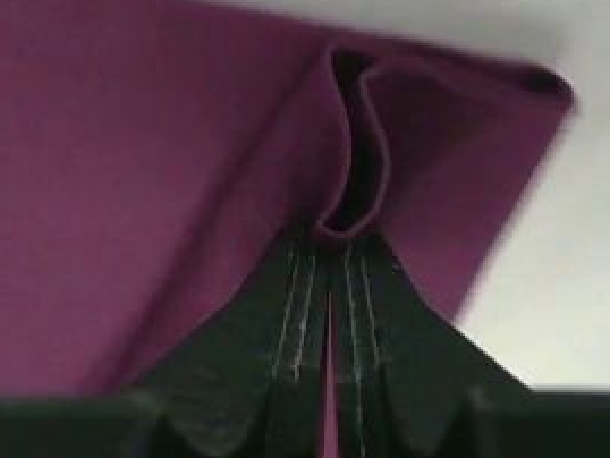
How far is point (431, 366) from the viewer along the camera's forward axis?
0.087m

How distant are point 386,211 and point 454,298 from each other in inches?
1.18

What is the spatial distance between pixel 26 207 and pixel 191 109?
0.034 meters

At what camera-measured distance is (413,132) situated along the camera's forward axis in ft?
0.501

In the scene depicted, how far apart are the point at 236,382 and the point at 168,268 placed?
8.4cm

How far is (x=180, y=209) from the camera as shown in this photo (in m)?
0.158

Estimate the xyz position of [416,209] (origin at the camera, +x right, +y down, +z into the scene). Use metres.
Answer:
(0.020, -0.003, 0.163)

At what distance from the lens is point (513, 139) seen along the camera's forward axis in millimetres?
157

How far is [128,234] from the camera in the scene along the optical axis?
0.159 meters

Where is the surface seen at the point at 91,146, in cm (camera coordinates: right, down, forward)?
(-3.5, -1.3, 14.6)

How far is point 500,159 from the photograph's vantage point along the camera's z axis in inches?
6.28

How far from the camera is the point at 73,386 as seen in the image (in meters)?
0.181

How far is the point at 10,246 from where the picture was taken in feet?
0.514

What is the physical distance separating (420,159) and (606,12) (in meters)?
0.042

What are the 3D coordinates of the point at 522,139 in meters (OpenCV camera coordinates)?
(0.039, -0.016, 0.157)

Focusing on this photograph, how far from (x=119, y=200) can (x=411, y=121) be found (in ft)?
0.171

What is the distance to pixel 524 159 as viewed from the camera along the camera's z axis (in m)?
0.160
